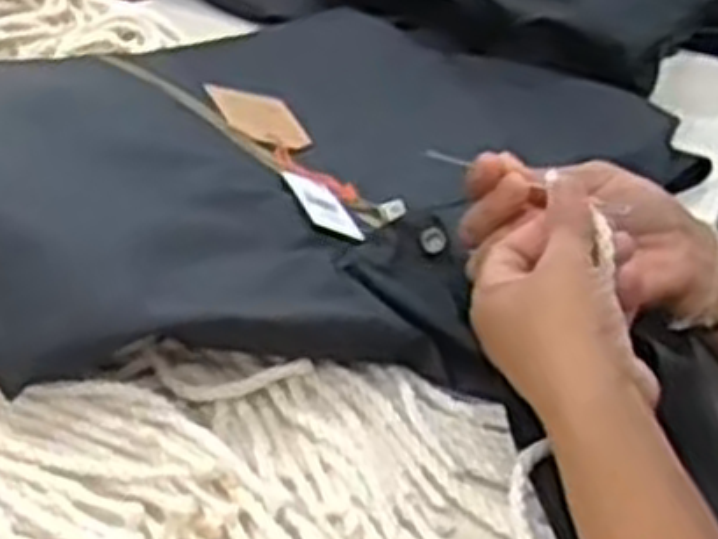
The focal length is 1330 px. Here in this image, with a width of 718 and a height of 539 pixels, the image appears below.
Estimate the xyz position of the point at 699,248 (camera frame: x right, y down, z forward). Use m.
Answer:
(0.167, -0.011, 0.673)

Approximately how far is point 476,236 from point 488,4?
15.42 inches

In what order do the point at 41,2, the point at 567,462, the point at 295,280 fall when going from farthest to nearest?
the point at 41,2, the point at 295,280, the point at 567,462

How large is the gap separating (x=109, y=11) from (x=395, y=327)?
18.97 inches

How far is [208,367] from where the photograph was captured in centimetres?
64.9

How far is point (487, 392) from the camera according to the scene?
659 mm

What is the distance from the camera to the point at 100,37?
980 mm

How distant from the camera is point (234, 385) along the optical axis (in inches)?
25.08

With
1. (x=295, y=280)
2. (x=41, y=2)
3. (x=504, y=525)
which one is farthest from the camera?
(x=41, y=2)

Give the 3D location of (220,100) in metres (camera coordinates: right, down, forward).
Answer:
(-0.094, -0.115, 0.897)

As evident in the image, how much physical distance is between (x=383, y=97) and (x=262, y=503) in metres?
0.518

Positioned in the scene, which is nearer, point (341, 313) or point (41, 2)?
point (341, 313)

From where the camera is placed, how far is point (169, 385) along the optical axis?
634 millimetres

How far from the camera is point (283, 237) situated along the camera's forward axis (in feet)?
2.324

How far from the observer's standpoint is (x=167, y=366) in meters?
0.639

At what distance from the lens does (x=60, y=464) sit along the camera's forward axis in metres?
0.569

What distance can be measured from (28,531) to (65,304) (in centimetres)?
9.9

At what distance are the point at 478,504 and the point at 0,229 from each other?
24.9 cm

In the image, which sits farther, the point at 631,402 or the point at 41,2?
the point at 41,2

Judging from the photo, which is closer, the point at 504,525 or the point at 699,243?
the point at 504,525

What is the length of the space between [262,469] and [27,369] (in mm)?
112

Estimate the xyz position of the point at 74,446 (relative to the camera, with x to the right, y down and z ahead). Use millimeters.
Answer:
(-124, 77, 578)

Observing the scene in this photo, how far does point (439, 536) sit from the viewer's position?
1.916 feet
